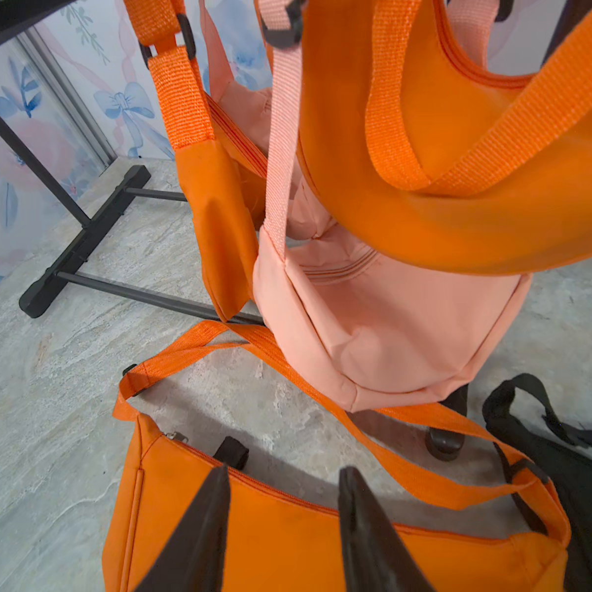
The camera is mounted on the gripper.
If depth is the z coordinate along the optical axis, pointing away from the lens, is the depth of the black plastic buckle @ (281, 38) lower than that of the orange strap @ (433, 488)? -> yes
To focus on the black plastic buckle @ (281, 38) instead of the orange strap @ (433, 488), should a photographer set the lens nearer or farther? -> nearer
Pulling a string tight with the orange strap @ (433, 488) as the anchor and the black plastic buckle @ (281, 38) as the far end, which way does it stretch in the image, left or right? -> left
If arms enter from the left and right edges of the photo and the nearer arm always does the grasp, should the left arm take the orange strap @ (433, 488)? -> no
